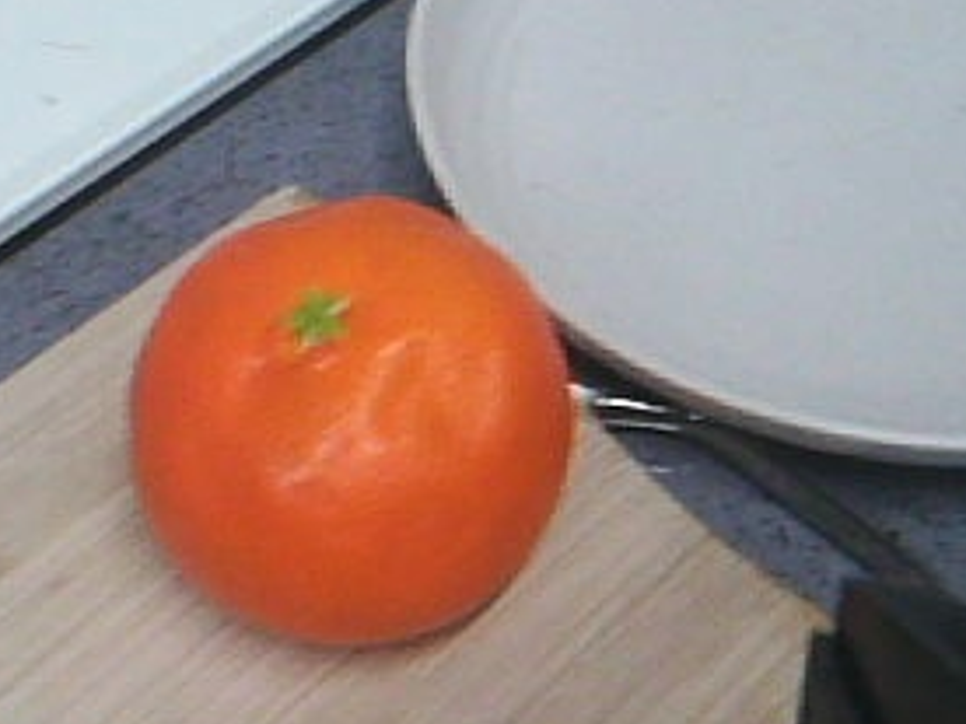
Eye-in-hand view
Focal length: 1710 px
**Question:** Would a 10 cm slot accommodate the orange at x=351, y=410 widthwise?
**Answer:** Yep.

**Question:** hey which is further back, the plate at x=918, y=110 or the orange at x=351, y=410
**Answer:** The plate.

